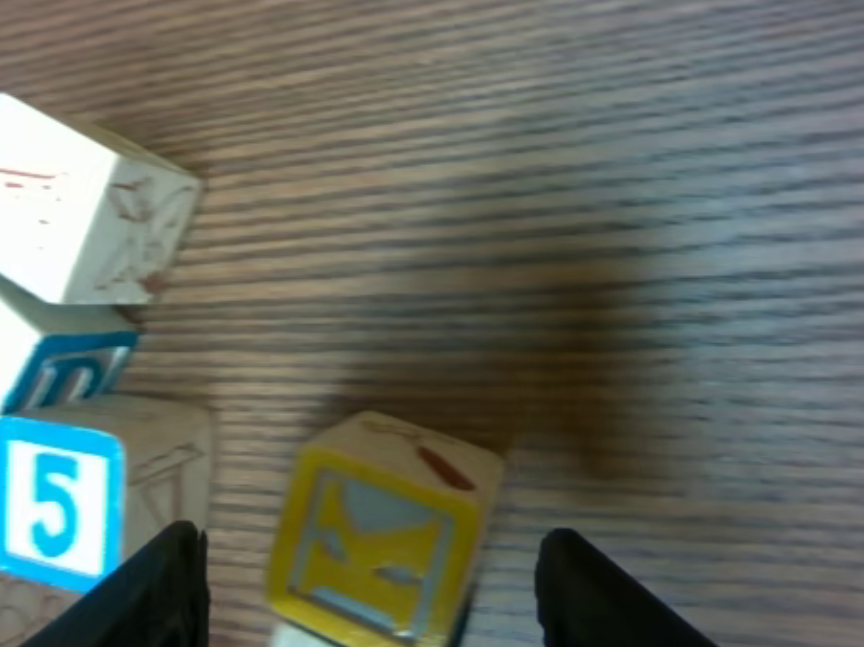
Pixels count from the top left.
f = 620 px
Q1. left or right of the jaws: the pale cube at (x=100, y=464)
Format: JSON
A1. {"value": "left"}

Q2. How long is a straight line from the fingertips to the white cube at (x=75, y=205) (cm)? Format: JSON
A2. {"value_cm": 8.1}

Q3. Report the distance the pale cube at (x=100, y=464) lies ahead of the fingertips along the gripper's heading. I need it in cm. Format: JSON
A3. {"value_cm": 1.8}

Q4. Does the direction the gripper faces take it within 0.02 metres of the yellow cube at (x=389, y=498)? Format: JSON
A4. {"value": true}

